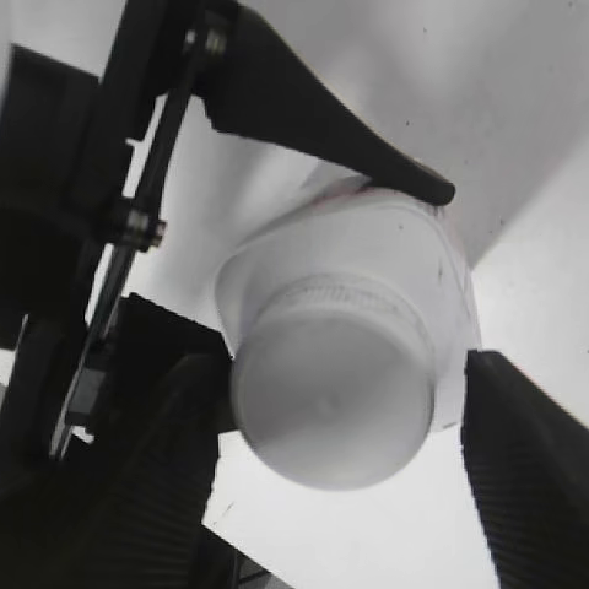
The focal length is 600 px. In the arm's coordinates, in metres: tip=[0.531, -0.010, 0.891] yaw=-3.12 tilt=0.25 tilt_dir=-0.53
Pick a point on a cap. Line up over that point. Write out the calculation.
Cap: pixel (334, 411)
Spot straight below the gripper: (342, 398)
Error right in the image: about 0.001 m
Error up in the image: about 0.002 m
Image right, in the arm's axes = (cos(yaw), sin(yaw)) = (cos(-3.12), sin(-3.12)) = (-1.000, -0.022)
Image up, in the arm's axes = (-sin(yaw), cos(yaw)) = (0.022, -1.000)
Move = error right * image right + error up * image up = 0.001 * (-1.000, -0.022) + 0.002 * (0.022, -1.000) = (-0.001, -0.002) m
Goal = tip + move = (0.531, -0.010) + (-0.001, -0.002) = (0.530, -0.012) m
Length of the move = sqrt((-0.001)^2 + (-0.002)^2) = 0.002 m
Lined up before the move (within 0.02 m)? 0.002 < 0.02, so yes
